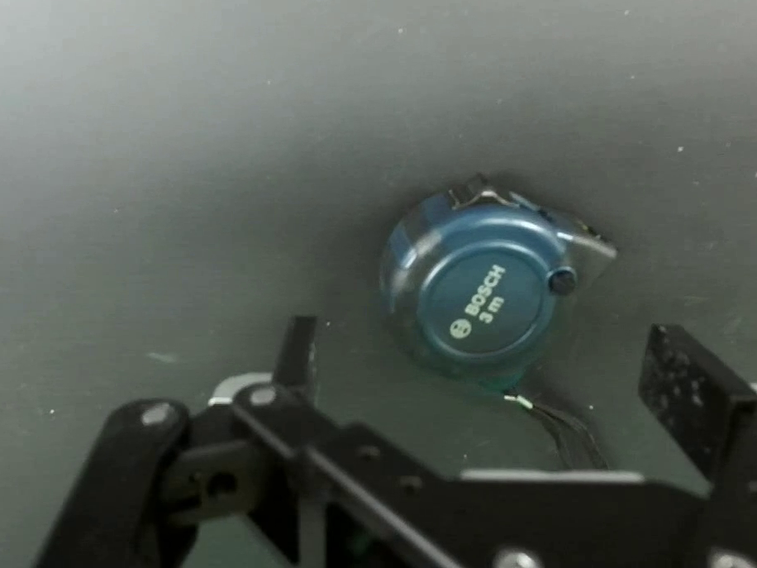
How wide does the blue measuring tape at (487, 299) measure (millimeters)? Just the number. 60
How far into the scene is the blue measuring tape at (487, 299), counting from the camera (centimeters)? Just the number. 18.6
